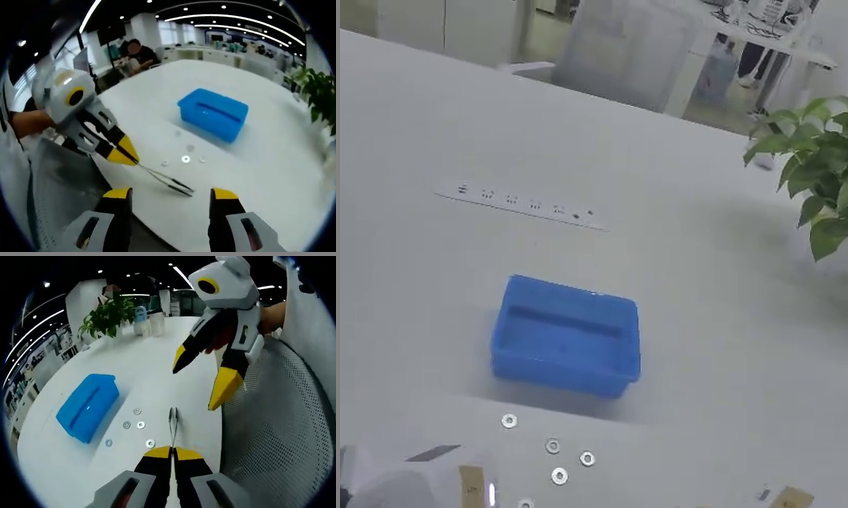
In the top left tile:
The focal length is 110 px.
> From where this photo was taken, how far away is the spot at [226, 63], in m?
About 1.92 m.
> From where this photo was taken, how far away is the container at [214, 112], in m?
About 0.33 m.
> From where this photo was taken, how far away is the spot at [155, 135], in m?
About 0.29 m.
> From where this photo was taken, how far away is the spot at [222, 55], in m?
About 1.86 m.
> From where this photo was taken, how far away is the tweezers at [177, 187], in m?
About 0.18 m.
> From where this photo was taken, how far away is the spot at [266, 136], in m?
About 0.23 m.
